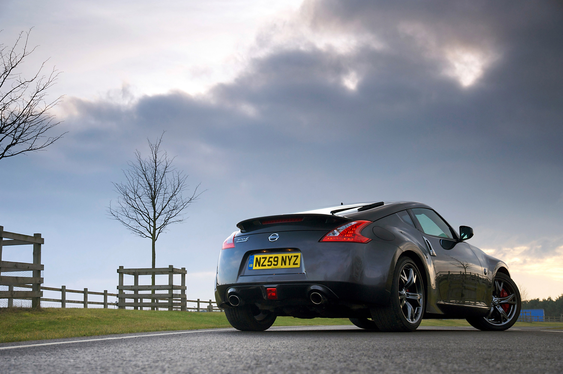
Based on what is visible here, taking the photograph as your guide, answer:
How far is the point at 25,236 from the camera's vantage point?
11.7m

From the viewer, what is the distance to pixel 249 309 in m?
5.41

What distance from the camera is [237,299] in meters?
5.00

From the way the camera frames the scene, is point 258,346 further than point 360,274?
No

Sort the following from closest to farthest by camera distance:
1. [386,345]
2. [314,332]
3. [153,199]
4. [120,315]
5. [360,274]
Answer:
1. [386,345]
2. [360,274]
3. [314,332]
4. [120,315]
5. [153,199]

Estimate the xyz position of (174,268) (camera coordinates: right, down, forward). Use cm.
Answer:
(-373, 283, 1742)

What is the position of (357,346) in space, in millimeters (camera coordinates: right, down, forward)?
(510, 1064, 3350)

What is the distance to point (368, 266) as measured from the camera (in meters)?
4.60

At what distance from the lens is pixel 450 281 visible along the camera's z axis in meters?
5.63

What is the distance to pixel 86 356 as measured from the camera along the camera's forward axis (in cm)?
318

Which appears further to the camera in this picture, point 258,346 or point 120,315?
point 120,315

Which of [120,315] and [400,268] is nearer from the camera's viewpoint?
[400,268]

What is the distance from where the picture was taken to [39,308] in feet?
38.2

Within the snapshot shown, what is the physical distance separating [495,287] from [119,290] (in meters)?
14.6

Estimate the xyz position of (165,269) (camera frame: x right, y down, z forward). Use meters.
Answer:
(-4.02, 2.84, 17.39)

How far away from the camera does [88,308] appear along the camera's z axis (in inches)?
533

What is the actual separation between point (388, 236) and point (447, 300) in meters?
1.30

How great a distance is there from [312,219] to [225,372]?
2636mm

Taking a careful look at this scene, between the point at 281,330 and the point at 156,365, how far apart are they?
354 cm

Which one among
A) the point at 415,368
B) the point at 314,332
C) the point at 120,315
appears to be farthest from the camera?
the point at 120,315

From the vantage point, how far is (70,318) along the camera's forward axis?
1067 centimetres

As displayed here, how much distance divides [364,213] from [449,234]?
180 centimetres

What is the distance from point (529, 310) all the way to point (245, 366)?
264 ft
